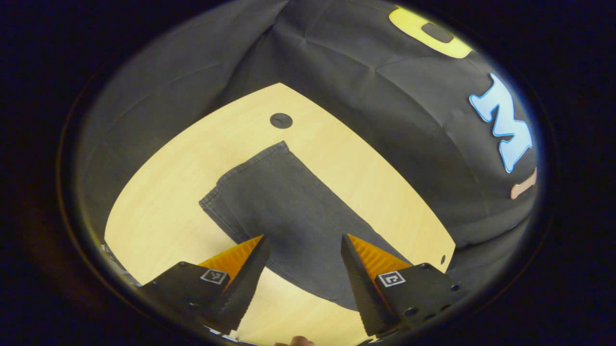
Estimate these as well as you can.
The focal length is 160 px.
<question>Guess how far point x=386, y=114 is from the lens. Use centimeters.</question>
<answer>44.3 cm</answer>
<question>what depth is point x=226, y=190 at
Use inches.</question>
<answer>9.5 in</answer>
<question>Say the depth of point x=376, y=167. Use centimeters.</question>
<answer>39.6 cm</answer>
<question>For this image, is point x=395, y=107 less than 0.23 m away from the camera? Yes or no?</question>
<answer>no</answer>
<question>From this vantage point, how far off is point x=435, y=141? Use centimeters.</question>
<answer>38.6 cm</answer>
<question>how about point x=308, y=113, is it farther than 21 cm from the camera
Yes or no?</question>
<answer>yes</answer>
